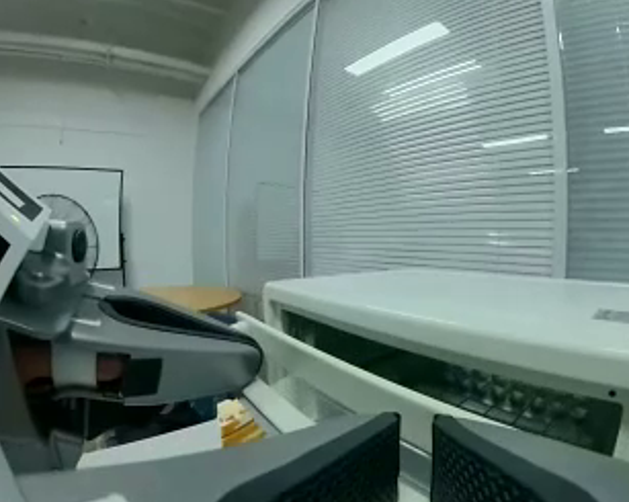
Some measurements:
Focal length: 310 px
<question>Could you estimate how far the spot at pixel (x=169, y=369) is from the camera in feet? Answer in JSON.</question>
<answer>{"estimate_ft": 0.5}</answer>
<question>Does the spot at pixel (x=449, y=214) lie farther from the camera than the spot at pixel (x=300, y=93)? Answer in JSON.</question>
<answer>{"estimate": false}</answer>
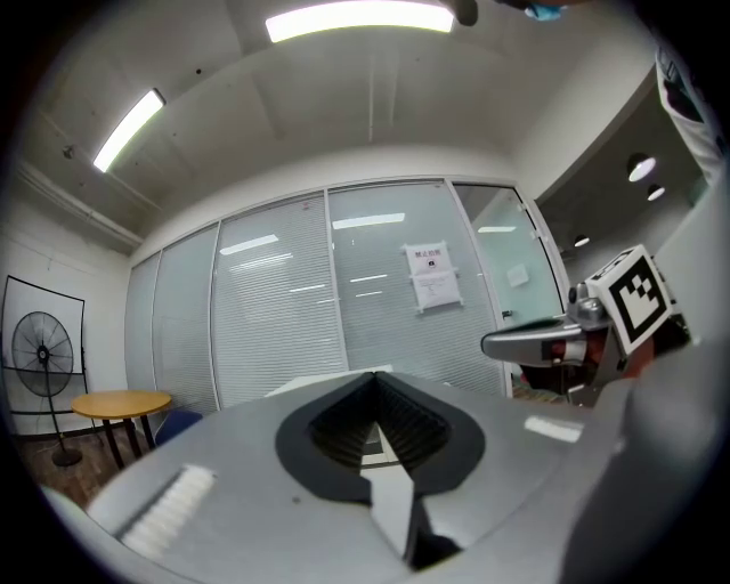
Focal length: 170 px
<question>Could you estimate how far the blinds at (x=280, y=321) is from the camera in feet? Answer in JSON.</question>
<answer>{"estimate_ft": 3.6}</answer>
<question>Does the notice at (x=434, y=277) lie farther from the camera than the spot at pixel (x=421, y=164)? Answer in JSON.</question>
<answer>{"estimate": false}</answer>
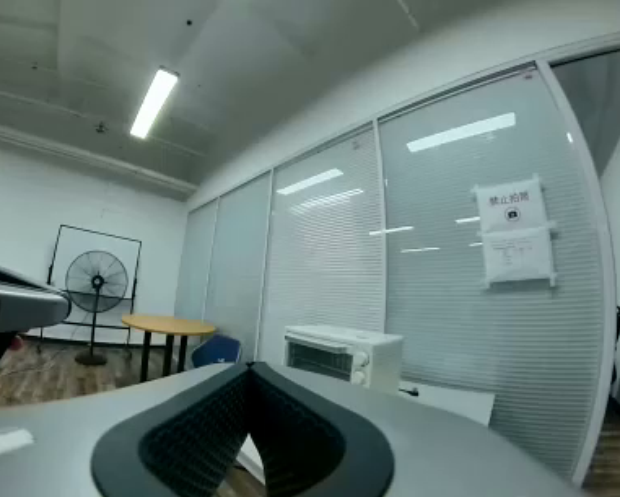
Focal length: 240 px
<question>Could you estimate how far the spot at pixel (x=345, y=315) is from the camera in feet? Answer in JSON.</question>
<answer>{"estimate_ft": 5.0}</answer>
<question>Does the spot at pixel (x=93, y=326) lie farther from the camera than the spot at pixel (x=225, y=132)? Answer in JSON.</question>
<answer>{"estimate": false}</answer>
